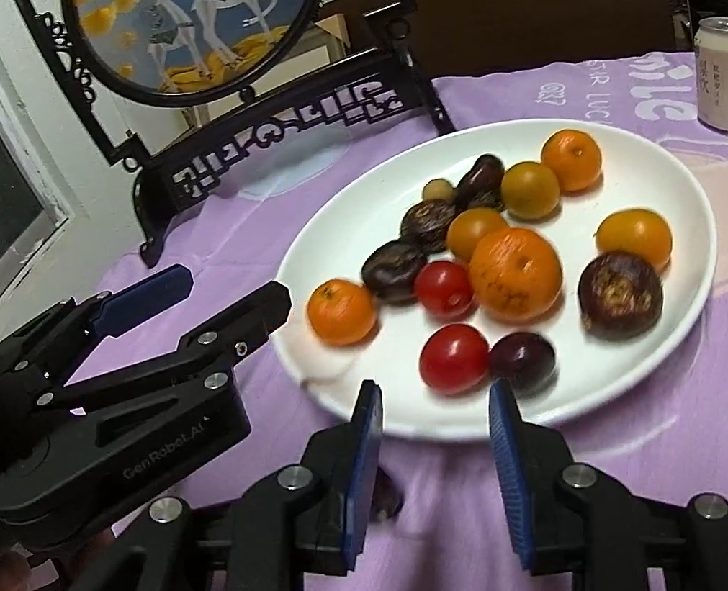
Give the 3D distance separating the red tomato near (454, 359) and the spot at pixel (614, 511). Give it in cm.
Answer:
12.3
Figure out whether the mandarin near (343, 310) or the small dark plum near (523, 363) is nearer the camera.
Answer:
small dark plum
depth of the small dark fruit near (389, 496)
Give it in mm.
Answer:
167
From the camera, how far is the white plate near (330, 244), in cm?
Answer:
31.0
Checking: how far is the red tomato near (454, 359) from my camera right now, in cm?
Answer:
18.2
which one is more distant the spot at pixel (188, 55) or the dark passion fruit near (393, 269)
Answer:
spot at pixel (188, 55)
